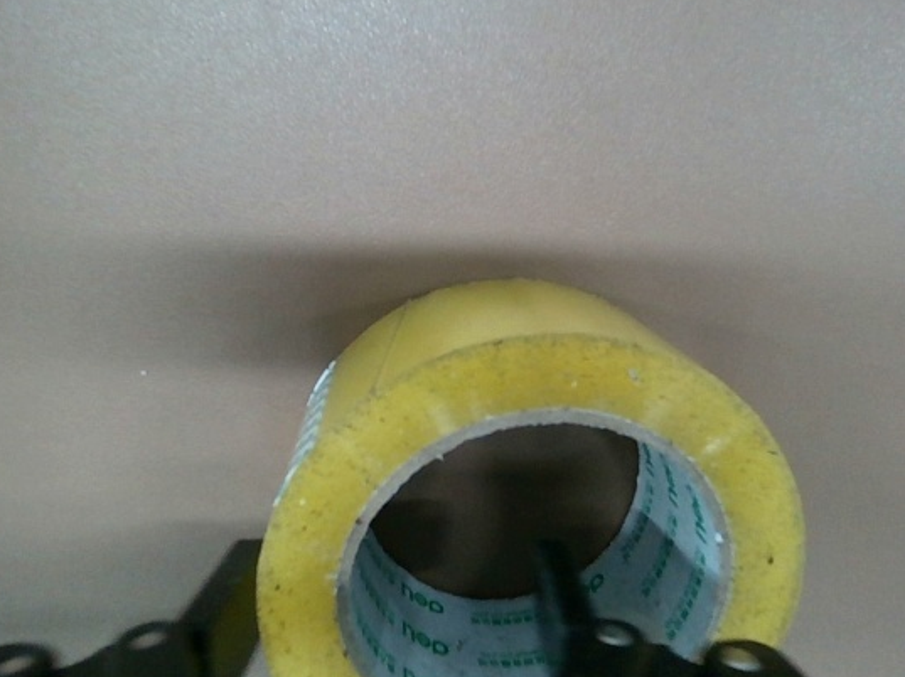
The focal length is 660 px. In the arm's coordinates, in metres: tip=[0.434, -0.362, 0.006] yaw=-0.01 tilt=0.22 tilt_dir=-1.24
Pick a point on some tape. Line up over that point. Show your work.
Tape: pixel (472, 361)
Where the gripper would land: (400, 569)
Offset right in the picture ≈ 0.013 m
Offset up in the picture ≈ 0.069 m
Picture right, in the arm's axes = (cos(yaw), sin(yaw)) = (cos(-0.01), sin(-0.01)) = (1.000, -0.010)
Picture up, in the arm's axes = (-sin(yaw), cos(yaw)) = (0.010, 1.000)
Move = offset right × picture right + offset up × picture up = 0.013 × (1.000, -0.010) + 0.069 × (0.010, 1.000) = (0.014, 0.069) m
Goal = tip + move = (0.434, -0.362) + (0.014, 0.069) = (0.448, -0.293) m
Length of the move = √(0.014² + 0.069²) = 0.070 m
Lined up already (within 0.02 m)? 0.070 ≥ 0.02, so no
